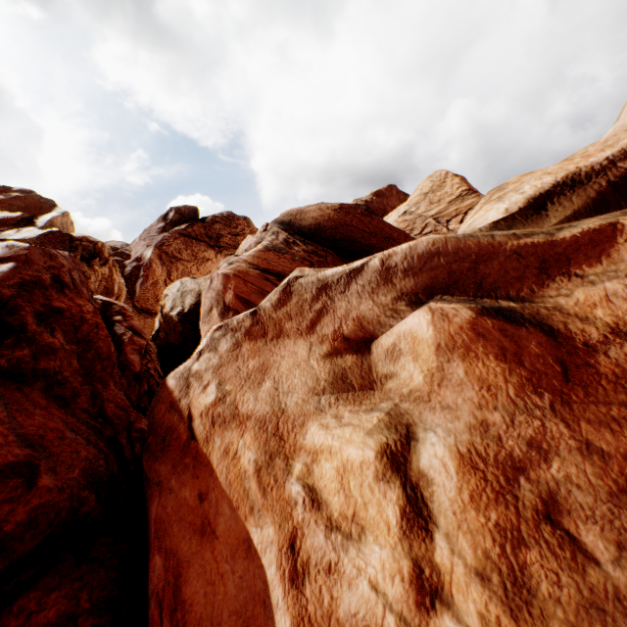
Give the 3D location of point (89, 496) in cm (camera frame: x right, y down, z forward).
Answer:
(-323, 264, 453)

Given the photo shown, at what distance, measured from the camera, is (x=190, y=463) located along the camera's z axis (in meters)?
4.61

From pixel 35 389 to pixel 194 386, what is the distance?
270cm

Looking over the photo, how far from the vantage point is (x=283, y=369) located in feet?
16.5

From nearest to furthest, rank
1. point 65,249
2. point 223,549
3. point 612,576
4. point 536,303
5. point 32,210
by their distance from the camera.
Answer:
point 612,576
point 536,303
point 223,549
point 65,249
point 32,210

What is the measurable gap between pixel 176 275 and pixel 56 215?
14.6 m

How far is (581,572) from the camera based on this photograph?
233 centimetres

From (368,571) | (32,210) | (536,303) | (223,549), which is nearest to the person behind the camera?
(368,571)

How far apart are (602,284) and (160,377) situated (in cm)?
1216

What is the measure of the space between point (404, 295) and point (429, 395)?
1.46 metres

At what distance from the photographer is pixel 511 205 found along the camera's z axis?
4320 millimetres

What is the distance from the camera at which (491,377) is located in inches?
121

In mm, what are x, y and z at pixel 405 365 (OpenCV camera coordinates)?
(1109, 634, 3795)

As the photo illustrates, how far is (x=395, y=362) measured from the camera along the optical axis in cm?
397

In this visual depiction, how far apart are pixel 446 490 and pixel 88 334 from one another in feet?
23.9

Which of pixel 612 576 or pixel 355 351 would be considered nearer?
pixel 612 576

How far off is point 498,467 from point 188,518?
386 centimetres

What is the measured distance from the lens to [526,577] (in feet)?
7.95

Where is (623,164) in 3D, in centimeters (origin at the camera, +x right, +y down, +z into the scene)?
(333, -160, 337)

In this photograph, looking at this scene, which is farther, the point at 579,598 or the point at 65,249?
the point at 65,249

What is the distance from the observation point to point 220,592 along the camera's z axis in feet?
11.9

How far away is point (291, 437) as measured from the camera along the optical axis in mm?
4184
